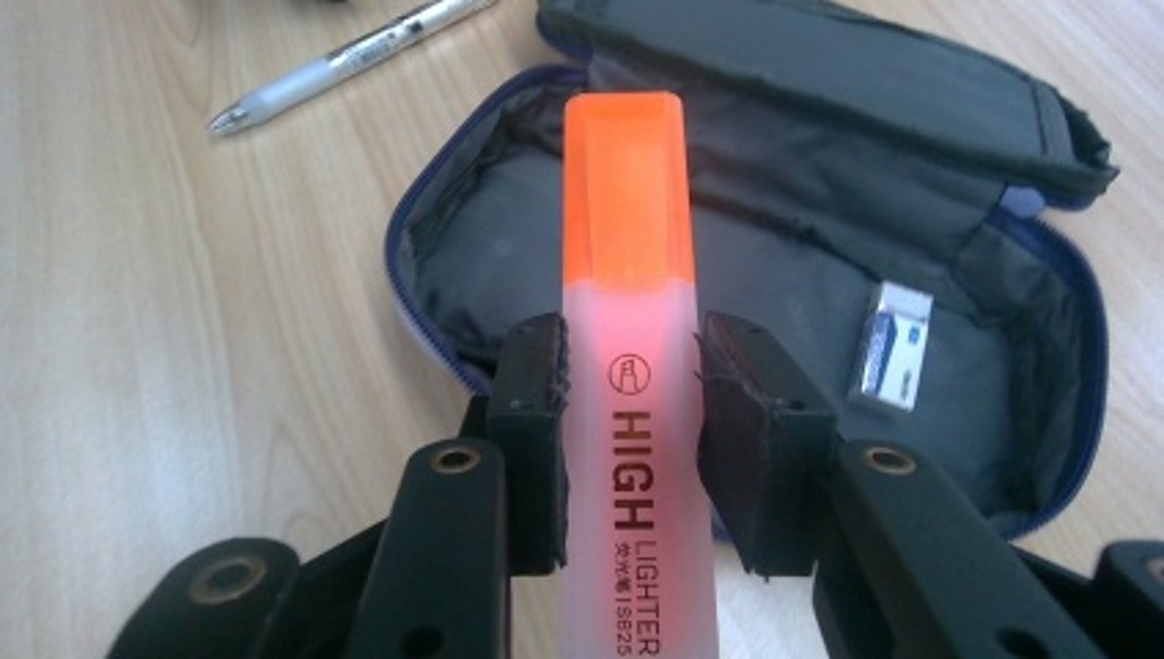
Query: Please tell me whether the open pencil case or the orange highlighter is farther from the camera. Answer in a sentence.
Result: Looking at the open pencil case and the orange highlighter, the one further back is the open pencil case.
Query: Do you know how wide the small white-and-blue eraser is (m)? Round it. Answer in a sentence.
Result: The real width of the small white-and-blue eraser is roughly 0.02 metres.
Query: Checking: how far is the wooden table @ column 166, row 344 from my camera right now (m)? Round it. Answer in a sentence.
Result: The wooden table has a depth from the camera of 0.20 metres.
